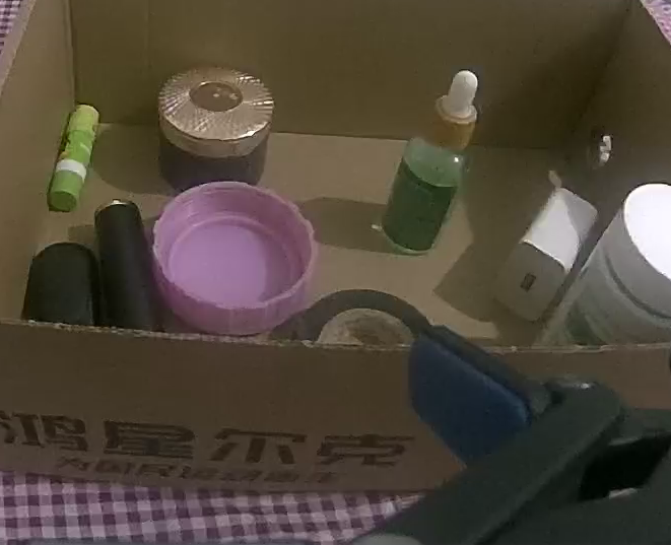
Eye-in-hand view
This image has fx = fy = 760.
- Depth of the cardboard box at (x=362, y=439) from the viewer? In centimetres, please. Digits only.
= 24.7
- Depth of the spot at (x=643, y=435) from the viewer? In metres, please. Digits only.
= 0.091
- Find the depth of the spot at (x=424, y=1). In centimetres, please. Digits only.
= 35.8
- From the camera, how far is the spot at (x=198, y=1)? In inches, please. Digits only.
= 13.5
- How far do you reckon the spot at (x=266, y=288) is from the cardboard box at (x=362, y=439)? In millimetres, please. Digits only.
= 105
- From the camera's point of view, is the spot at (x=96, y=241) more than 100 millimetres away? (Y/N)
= Y
